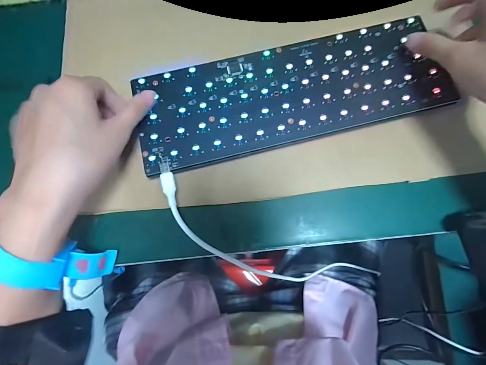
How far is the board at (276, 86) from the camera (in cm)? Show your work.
Endpoints: (139, 141), (447, 73)
Physical span ≈ 28.8 cm
Apparent span = √((447 - 139)² + (141 - 73)²) = 315 px
Focal length ≈ 260 px
Depth = focal length × physical span / apparent span = 260 × 28.8 / 315 = 23.8 cm
